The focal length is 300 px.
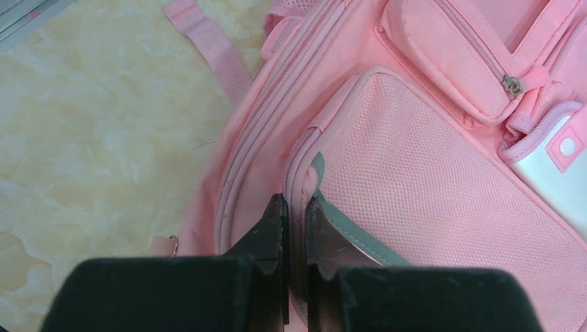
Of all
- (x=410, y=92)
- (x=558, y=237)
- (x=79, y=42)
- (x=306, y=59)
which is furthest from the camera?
(x=79, y=42)

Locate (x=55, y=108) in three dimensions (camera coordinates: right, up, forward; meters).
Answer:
(-0.175, 0.041, 0.212)

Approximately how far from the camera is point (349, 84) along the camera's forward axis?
0.522 ft

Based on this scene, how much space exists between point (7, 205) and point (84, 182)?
4.6cm

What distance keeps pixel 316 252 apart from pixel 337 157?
73 millimetres

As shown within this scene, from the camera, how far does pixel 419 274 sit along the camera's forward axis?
3.6 cm

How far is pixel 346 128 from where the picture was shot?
6.02 inches

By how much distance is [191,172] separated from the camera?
0.753ft

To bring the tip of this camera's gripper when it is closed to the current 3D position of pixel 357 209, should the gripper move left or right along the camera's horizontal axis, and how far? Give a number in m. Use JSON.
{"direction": "right", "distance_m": 0.030}

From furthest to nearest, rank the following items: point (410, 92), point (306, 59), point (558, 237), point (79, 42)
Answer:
point (79, 42), point (558, 237), point (410, 92), point (306, 59)

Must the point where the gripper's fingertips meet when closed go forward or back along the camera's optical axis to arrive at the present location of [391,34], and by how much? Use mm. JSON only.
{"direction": "forward", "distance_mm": 22}

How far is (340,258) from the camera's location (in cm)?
7.7

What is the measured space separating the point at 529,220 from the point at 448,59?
11.6 cm

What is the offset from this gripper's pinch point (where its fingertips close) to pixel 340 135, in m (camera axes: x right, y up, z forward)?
(0.021, 0.034, 0.002)

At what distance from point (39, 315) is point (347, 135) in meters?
0.136

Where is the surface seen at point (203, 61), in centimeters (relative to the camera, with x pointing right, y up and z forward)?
(-7.7, 8.6, 24.3)

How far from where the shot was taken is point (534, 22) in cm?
20.5

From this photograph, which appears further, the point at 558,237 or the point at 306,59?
the point at 558,237

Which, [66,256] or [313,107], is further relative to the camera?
[66,256]

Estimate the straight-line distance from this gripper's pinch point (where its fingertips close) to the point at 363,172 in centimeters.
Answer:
3.8

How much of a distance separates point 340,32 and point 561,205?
0.191 meters

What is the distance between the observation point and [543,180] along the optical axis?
0.645 feet

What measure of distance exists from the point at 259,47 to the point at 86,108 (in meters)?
0.141

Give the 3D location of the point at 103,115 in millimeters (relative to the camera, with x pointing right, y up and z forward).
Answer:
(-144, 38, 219)

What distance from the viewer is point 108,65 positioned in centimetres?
22.5

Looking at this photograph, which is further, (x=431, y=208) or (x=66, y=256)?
(x=66, y=256)

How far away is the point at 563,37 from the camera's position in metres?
0.215
